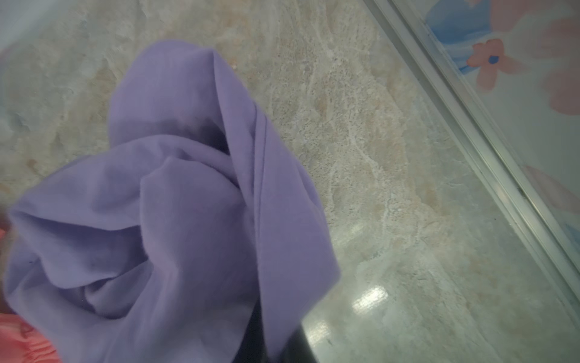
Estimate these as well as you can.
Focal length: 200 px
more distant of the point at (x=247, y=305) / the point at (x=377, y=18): The point at (x=377, y=18)
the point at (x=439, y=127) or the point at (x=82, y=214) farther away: The point at (x=439, y=127)
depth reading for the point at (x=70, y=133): 0.218 m
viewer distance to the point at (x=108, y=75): 0.214 m
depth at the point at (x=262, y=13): 0.199 m
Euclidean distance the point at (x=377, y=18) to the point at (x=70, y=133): 0.334 m
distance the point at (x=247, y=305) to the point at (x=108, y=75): 0.255 m
